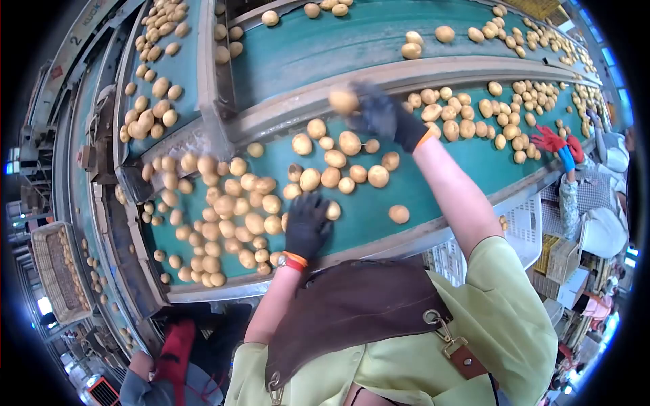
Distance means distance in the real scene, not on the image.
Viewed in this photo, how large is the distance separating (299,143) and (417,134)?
0.301 m

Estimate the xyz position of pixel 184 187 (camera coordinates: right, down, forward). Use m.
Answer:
(-0.487, -0.035, 0.607)

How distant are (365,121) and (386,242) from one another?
1.122ft

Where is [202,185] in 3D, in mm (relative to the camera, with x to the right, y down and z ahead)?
(-418, -40, 622)

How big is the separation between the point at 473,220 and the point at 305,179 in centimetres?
40.8

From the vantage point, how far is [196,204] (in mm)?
634

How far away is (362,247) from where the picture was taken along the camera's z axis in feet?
1.914

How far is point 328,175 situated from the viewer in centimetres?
54.6

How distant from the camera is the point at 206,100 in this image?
40.0cm

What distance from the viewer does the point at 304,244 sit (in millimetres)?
492

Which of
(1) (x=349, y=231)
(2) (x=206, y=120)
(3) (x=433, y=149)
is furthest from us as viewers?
(1) (x=349, y=231)

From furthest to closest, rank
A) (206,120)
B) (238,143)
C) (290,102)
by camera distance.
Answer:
(238,143), (290,102), (206,120)

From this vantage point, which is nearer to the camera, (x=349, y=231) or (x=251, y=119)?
(x=251, y=119)

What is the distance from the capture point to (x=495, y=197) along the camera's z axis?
20.55 inches

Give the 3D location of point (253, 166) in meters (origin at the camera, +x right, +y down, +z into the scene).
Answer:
(-0.219, -0.094, 0.610)

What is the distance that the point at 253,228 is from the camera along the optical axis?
567 millimetres

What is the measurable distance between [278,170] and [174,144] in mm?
370

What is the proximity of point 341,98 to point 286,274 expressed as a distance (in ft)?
1.320

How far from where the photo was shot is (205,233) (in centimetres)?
58.8

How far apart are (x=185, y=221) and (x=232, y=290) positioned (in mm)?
306

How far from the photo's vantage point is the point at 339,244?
0.626 metres

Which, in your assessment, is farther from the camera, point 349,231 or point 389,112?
point 349,231

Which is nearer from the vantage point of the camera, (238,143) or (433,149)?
(433,149)
